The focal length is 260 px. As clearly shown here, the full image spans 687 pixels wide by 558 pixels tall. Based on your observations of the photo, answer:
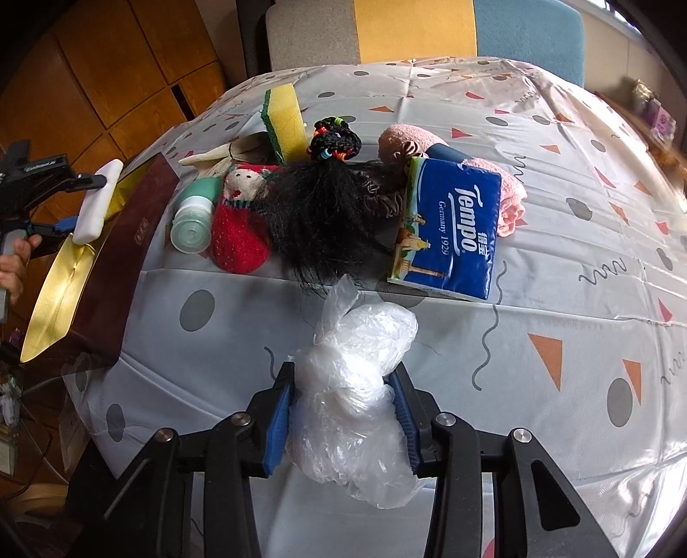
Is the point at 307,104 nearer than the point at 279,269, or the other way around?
the point at 279,269

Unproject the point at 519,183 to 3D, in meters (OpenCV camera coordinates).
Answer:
(0.122, -0.080, 0.138)

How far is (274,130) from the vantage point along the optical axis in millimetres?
178

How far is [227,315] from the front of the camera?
15.8cm

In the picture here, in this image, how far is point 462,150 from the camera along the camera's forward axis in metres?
0.209

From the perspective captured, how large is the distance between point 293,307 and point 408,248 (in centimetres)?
7.3

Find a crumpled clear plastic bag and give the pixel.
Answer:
[357,386]

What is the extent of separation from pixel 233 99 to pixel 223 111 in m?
0.055

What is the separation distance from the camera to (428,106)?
27.4 centimetres

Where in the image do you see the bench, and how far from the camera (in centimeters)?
[558,279], 13.2 centimeters

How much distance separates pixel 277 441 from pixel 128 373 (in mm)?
163

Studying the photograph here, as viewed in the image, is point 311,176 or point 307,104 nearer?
point 311,176

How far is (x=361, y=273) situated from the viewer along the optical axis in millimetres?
157

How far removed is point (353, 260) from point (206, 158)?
0.698ft

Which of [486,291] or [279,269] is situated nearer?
[486,291]

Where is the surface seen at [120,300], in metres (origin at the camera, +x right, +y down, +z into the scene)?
(-0.194, 0.000, 0.171)

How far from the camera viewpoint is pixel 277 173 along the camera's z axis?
17.3cm

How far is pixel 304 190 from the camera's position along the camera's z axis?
0.159m

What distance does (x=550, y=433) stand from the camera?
0.090 m
